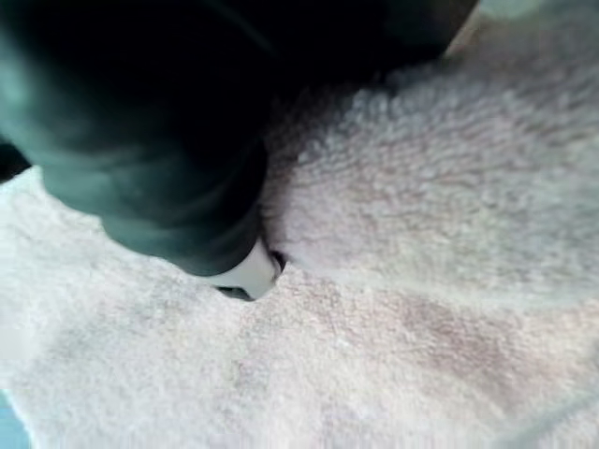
the spot at <362, 195> range from camera - 8.7 cm
sensor-to-pink towel at <393, 282> distance - 10.9 cm
range the pink towel at <393, 282> to the spot at <221, 276> - 6.5 cm
depth reading for the spot at <541, 170> - 7.2 cm
closest to lens, the spot at <120, 177> or the spot at <465, 210> - the spot at <120, 177>
the spot at <562, 352> or the spot at <504, 247> in front - the spot at <504, 247>
the spot at <221, 276> z-depth - 9.2 cm
